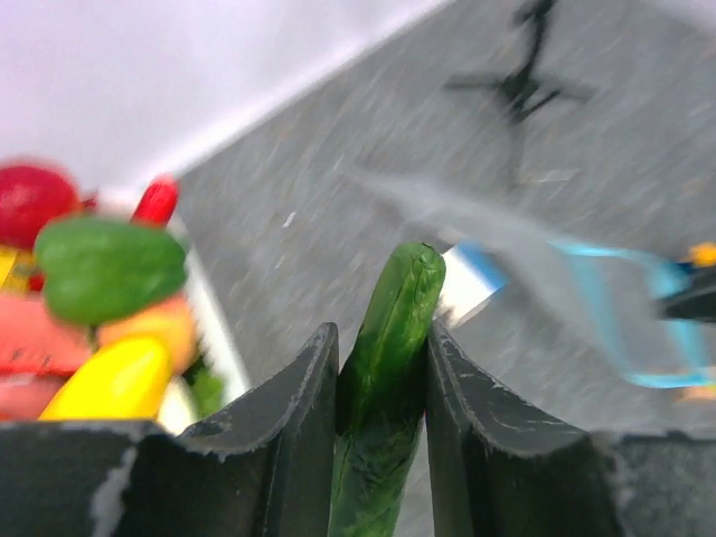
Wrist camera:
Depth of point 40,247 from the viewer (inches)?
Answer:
Roughly 11.8 in
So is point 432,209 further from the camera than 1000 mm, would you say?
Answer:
No
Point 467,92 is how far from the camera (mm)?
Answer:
Roughly 633 mm
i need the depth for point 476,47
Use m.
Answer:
Roughly 0.668 m
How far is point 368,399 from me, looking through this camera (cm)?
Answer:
Roughly 12.3 cm
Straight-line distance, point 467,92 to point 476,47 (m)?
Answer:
Roughly 0.087 m
